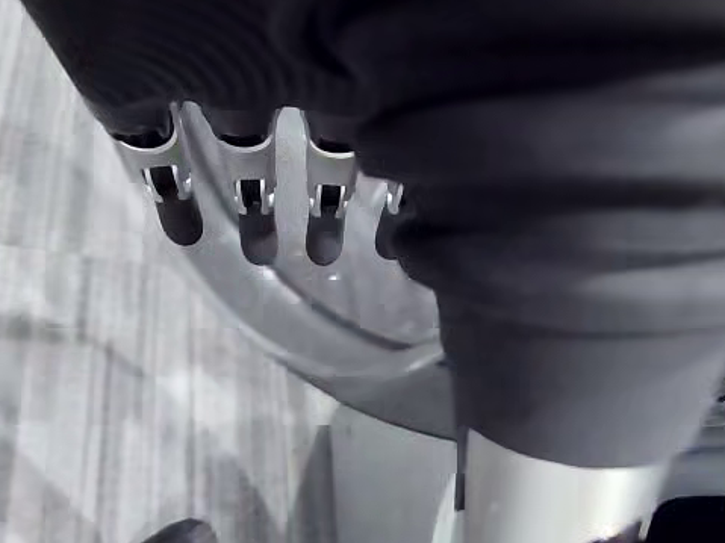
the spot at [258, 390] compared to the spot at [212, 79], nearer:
the spot at [212, 79]
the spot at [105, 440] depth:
0.516 m
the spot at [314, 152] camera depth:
0.144 m
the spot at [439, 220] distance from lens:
0.067 m
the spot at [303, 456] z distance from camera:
0.616 m
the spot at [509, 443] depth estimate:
0.084 m
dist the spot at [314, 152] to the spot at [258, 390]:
0.544 m
